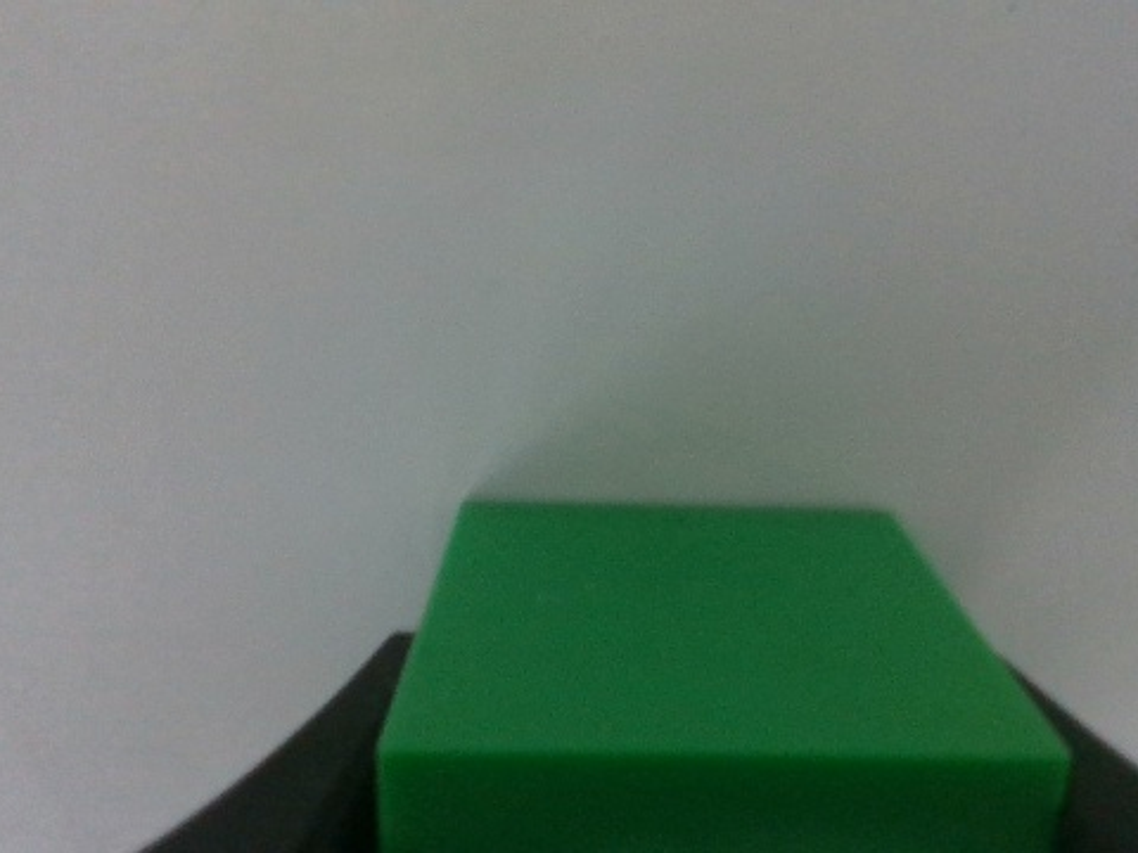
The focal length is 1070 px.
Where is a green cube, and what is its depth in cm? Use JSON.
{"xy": [717, 676], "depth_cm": 9.0}
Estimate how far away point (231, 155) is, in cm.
10.9
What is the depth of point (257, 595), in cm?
12.1
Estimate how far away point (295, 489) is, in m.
0.118
